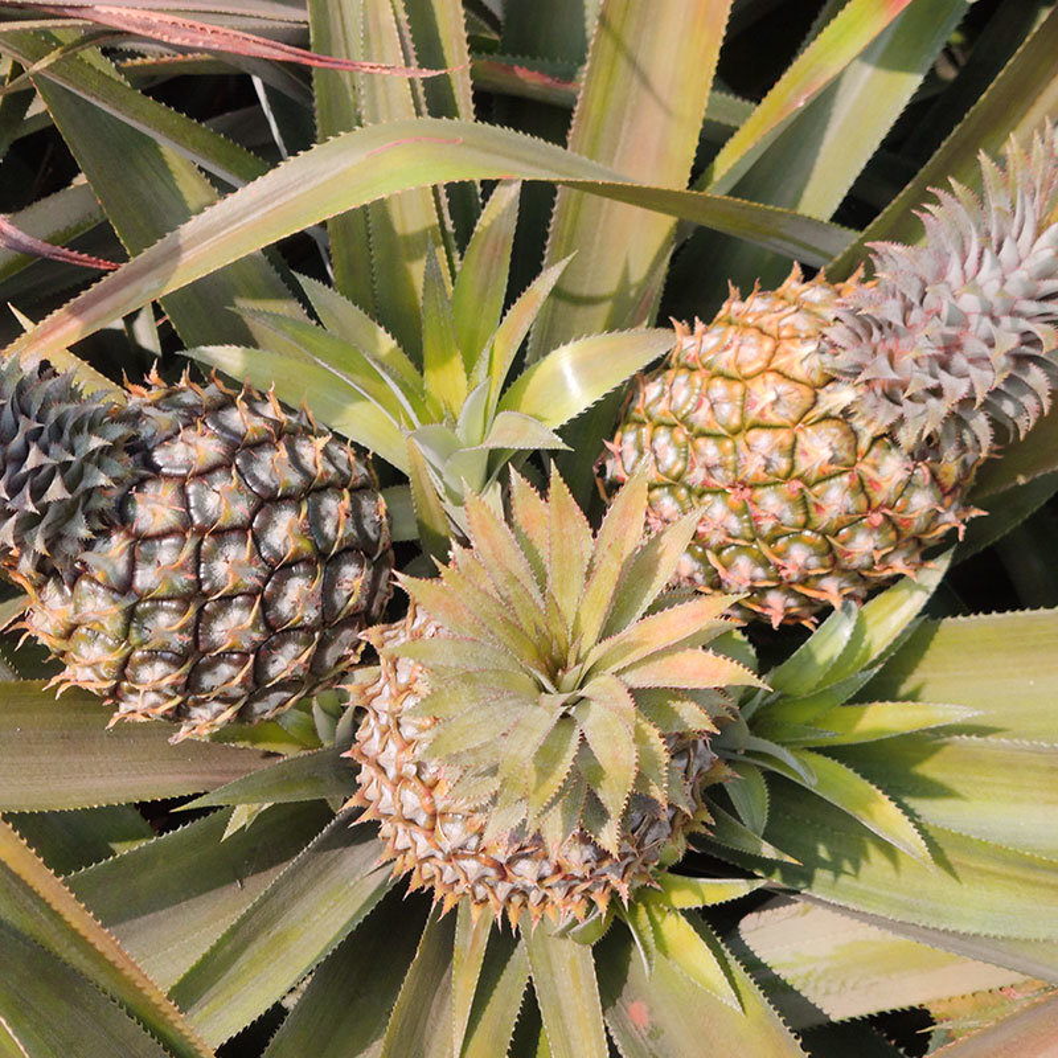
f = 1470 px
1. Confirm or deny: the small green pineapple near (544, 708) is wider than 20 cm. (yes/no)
No.
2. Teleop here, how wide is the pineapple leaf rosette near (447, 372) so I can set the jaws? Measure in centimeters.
17.1
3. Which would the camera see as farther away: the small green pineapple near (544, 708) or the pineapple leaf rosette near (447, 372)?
pineapple leaf rosette
